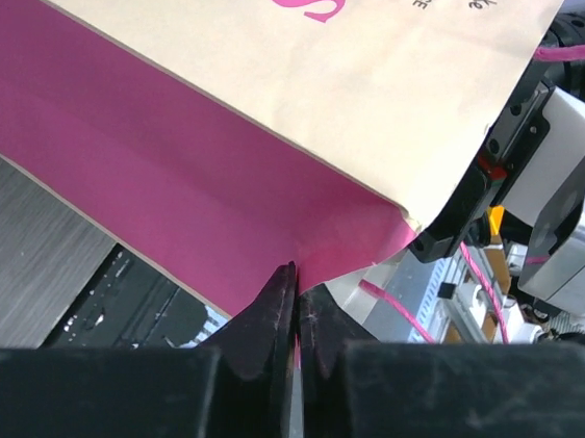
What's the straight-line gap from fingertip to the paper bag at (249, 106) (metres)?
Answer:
~0.06 m
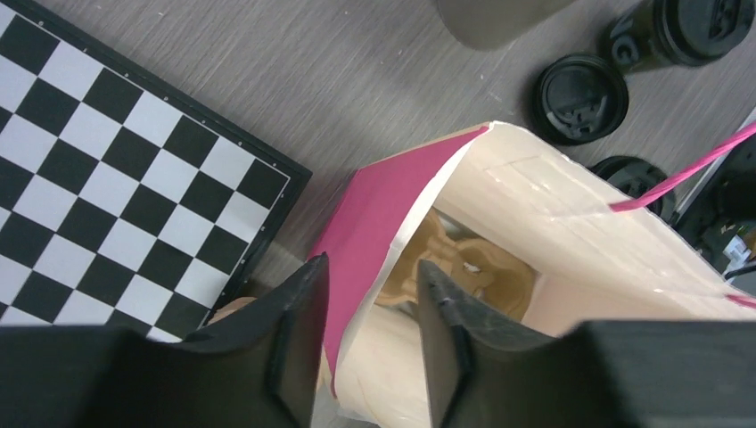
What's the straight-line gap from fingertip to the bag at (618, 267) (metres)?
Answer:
~0.19 m
